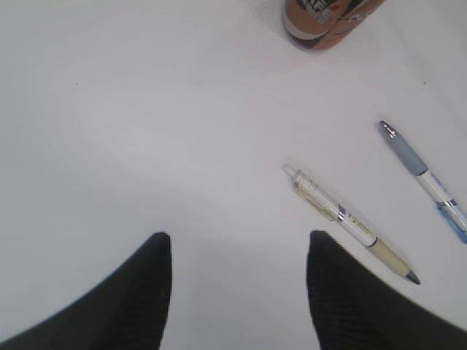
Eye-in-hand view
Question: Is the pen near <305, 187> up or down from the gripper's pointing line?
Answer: down

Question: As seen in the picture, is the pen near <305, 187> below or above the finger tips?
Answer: above

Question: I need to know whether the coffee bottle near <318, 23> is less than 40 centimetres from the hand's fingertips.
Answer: yes

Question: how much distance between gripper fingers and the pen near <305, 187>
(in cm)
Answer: 17.4 centimetres

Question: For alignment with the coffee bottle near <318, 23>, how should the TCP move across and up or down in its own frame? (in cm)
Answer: right by 5.6 centimetres and up by 7.3 centimetres

